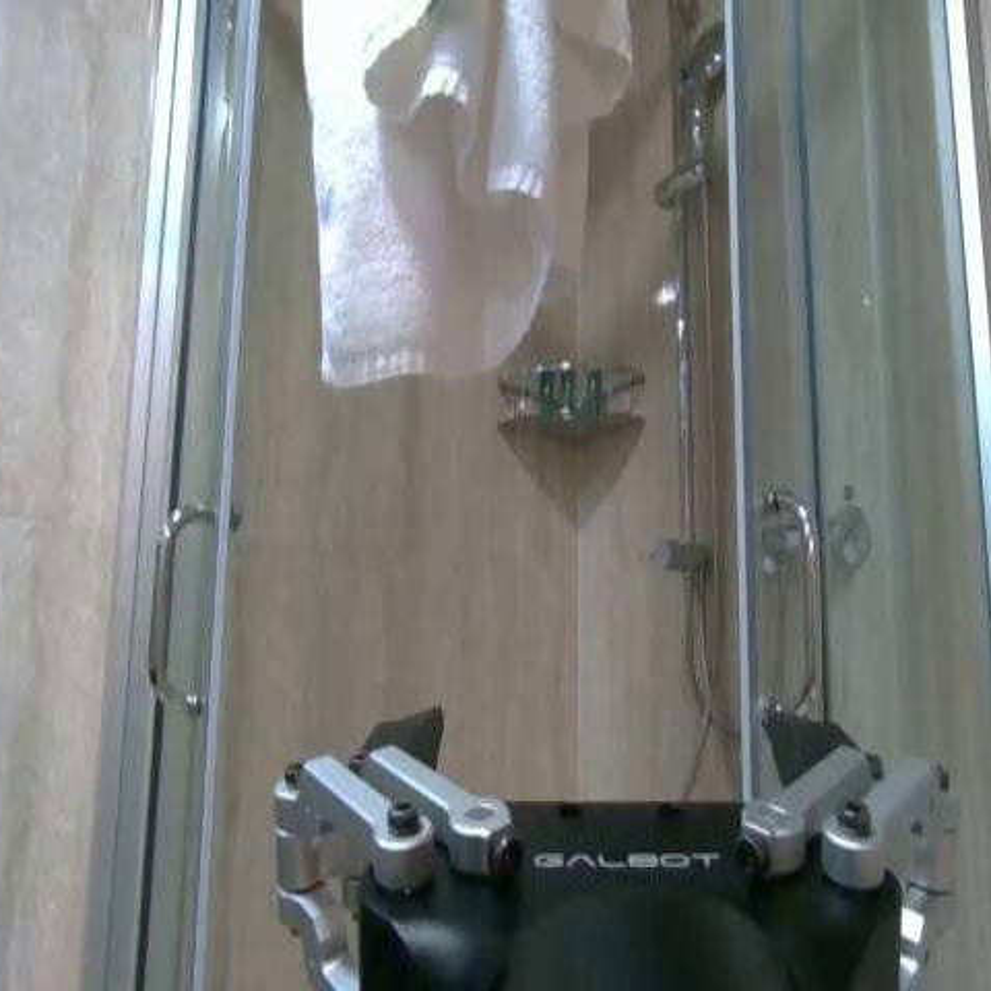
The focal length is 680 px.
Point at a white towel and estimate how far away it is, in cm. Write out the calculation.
Location: (455, 108)
Endpoints: (316, 193), (585, 193)
Size in the image = 585 − 316 = 269 px
True size ≈ 20.4 cm
Distance = focal length × true size ÷ size in the image = 680 × 20.4 ÷ 269 = 51.6 cm
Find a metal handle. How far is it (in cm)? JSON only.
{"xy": [188, 515], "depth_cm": 67.6}
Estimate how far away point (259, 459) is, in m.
1.174
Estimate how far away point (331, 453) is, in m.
1.256
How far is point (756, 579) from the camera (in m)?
0.615
